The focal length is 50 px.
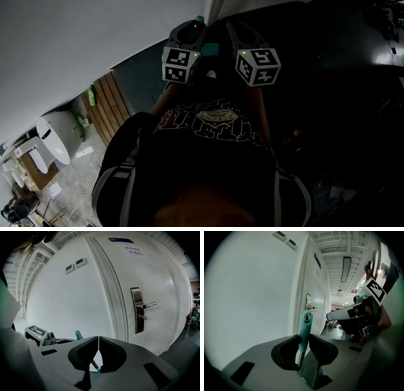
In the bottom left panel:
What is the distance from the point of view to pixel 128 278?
24.9 centimetres

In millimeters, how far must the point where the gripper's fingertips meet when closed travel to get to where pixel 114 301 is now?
218

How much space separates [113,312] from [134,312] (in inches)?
5.94

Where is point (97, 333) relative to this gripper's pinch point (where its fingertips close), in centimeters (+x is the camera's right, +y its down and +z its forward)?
(-1.5, 11.1, 22.6)

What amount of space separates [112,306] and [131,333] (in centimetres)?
25.0

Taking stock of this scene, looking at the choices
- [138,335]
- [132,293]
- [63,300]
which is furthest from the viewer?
[63,300]

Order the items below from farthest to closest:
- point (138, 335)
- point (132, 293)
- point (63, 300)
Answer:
point (63, 300)
point (138, 335)
point (132, 293)

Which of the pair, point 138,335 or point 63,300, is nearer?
point 138,335

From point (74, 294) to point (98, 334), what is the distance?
0.35m

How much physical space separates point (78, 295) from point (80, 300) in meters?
0.04

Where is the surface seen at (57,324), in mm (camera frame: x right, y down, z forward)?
(-459, 139, 393)

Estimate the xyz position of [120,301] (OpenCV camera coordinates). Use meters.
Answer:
(0.124, -0.065, 0.275)

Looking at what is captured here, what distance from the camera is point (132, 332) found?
0.969 ft

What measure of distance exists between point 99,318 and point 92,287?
212 mm

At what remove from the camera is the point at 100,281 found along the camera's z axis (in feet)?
0.90

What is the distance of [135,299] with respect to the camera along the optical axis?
257 millimetres

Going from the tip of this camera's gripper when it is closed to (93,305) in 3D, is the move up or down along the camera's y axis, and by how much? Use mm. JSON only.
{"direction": "up", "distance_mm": 93}

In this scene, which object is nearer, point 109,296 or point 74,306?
point 109,296

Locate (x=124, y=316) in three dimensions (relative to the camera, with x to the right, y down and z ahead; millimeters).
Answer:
(154, 29, 287)

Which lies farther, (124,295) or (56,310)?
(56,310)

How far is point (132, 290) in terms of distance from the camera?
252mm

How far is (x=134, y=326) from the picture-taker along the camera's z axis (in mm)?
289

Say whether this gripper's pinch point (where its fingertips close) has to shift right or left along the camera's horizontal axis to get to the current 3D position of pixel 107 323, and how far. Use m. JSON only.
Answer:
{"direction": "right", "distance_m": 0.056}

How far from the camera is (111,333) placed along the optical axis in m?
0.32

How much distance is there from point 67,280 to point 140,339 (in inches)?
30.85

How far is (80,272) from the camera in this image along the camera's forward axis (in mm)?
284

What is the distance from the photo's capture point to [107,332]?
0.32 metres
